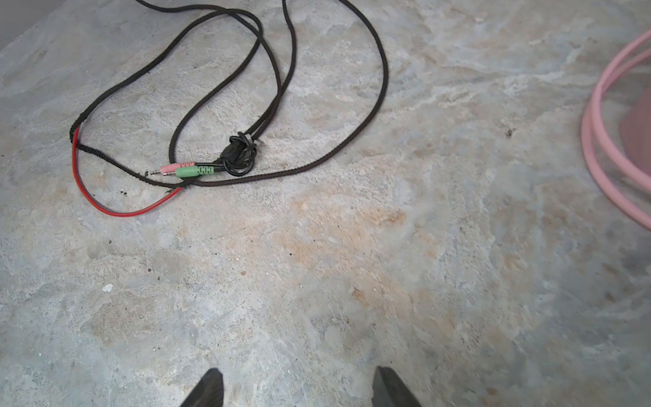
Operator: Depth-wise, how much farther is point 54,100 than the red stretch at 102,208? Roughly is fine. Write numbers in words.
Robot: seven centimetres
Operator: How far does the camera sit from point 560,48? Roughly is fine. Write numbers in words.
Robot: twenty-eight centimetres
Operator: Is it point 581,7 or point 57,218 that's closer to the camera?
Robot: point 57,218
